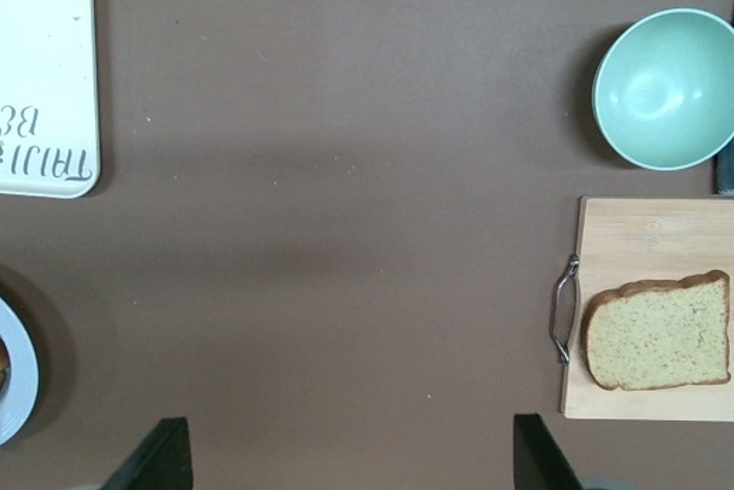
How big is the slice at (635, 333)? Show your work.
True span ≈ 14.4 cm
Endpoints: (582, 339), (727, 325)
Span in the image = √((727 − 582)² + (339 − 325)²) = 146 px
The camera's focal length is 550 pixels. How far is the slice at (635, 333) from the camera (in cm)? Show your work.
Distance from the camera = focal length × true span / span in the image = 550 × 14.4 / 146 = 54.2 cm
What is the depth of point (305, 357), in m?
0.581
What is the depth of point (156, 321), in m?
0.576
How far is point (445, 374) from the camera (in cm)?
58.3
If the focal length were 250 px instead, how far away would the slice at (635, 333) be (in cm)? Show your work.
Distance from the camera = focal length × true span / span in the image = 250 × 14.4 / 146 = 24.7 cm
